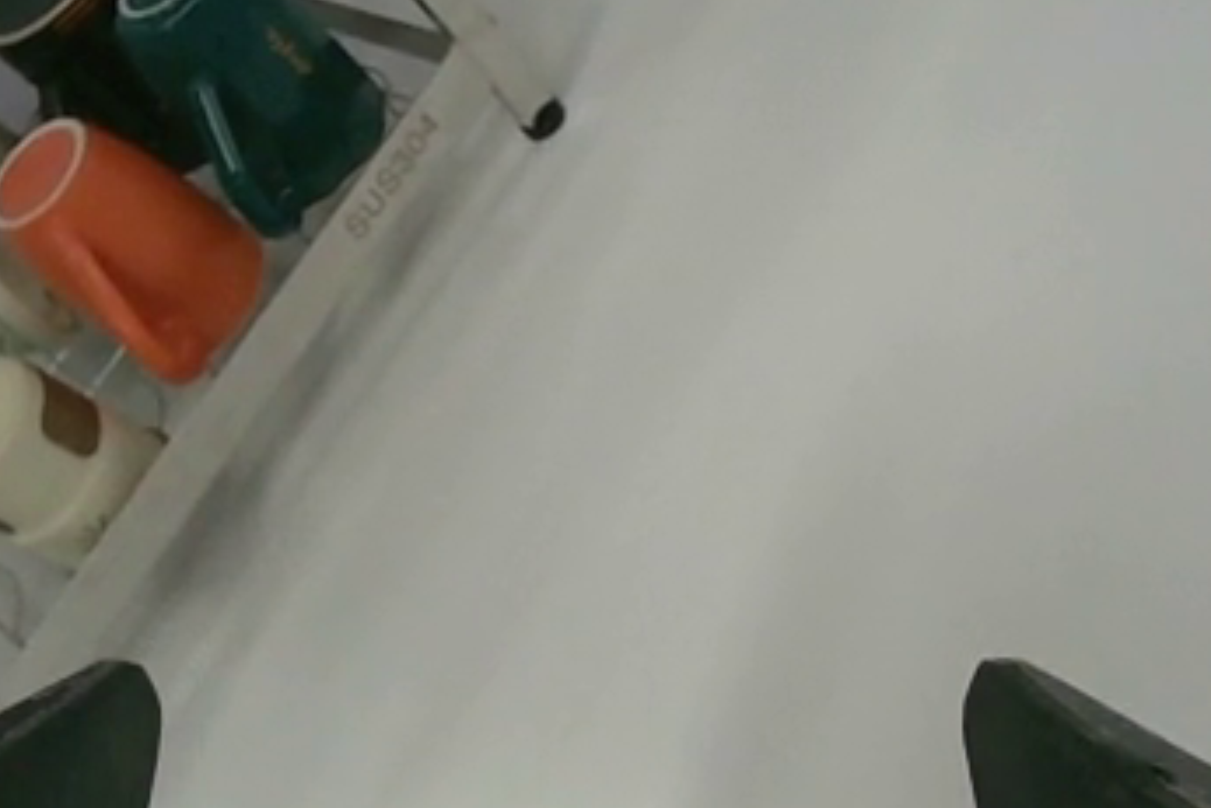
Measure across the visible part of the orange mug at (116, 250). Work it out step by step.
Real size ≈ 7.5 cm
Edges: (71, 304), (180, 176)
Size in the image = sqrt((180 - 71)^2 + (304 - 176)^2) = 168 px
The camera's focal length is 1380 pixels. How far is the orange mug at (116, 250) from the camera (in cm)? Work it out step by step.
Depth = focal length * real size / size in the image = 1380 * 7.5 / 168 = 61.6 cm
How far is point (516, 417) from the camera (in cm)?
60.2
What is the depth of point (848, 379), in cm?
52.7
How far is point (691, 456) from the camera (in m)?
0.55
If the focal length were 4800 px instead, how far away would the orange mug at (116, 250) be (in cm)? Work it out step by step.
Depth = focal length * real size / size in the image = 4800 * 7.5 / 168 = 214.3 cm
